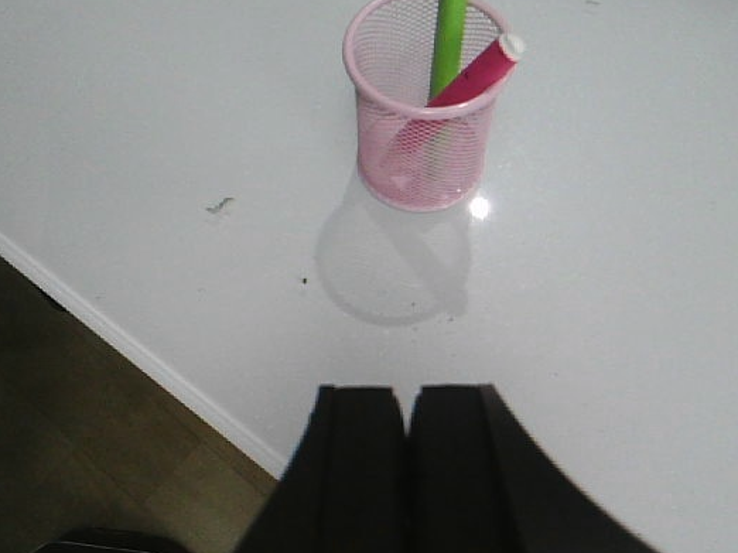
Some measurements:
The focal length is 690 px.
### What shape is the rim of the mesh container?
The rim of the mesh container is round.

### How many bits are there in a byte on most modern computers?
There are eight bits in a byte.

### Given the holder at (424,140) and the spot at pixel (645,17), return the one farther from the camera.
the spot at pixel (645,17)

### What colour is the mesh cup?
The mesh cup is pink.

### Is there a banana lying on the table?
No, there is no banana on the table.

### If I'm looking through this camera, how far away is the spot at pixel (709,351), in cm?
approximately 38.5 centimeters

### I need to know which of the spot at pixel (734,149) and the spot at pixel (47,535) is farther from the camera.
the spot at pixel (47,535)

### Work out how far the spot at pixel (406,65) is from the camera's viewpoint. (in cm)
approximately 41.0 centimeters

